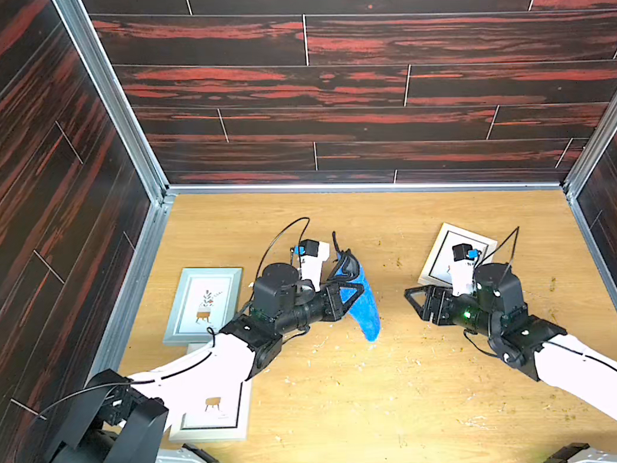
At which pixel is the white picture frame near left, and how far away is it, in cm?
(225, 413), 83.9 cm
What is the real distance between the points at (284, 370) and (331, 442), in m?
0.174
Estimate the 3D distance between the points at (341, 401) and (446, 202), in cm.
61.4
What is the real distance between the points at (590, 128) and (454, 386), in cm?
74.3
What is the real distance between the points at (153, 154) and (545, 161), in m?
1.082
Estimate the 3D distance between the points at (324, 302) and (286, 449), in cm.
30.4
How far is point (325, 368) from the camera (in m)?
0.907
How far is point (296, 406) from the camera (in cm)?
85.9
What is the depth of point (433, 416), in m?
0.843
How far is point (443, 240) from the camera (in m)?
1.095
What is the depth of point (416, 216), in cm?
117.3
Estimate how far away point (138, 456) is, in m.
0.427
